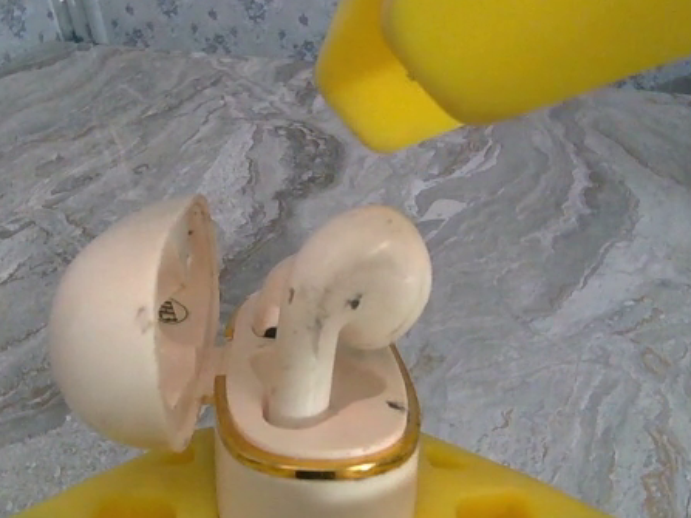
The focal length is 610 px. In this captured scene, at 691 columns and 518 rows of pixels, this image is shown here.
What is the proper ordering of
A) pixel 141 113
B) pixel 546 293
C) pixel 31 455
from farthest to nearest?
1. pixel 141 113
2. pixel 546 293
3. pixel 31 455

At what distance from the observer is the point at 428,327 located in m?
0.339

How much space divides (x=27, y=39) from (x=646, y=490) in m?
0.755

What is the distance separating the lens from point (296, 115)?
0.532 metres

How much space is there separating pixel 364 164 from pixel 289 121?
0.096 meters

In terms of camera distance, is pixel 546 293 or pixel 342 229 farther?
pixel 546 293

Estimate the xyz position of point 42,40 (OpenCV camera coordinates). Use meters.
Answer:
(-0.377, -0.271, 0.719)

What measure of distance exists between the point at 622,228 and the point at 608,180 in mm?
58

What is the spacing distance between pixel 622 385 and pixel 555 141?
242 mm

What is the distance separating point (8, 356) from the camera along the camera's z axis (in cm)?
32.1

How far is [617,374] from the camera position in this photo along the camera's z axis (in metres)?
0.315

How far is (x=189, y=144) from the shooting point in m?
0.495

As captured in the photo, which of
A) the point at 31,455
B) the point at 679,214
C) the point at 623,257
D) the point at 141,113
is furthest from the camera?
the point at 141,113

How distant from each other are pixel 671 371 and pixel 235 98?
0.418 m

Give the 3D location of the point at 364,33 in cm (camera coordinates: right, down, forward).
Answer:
(0.2, -3.0, 7.9)

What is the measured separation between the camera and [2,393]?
30.2 centimetres

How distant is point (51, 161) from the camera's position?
478 mm

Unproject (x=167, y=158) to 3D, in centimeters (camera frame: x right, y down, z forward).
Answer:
(-14.3, -8.1, 47.8)

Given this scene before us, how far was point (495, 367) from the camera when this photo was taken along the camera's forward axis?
0.318 meters

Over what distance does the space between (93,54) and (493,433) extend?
0.594 m

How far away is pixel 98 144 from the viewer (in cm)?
49.8

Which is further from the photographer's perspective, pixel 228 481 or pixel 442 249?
pixel 442 249
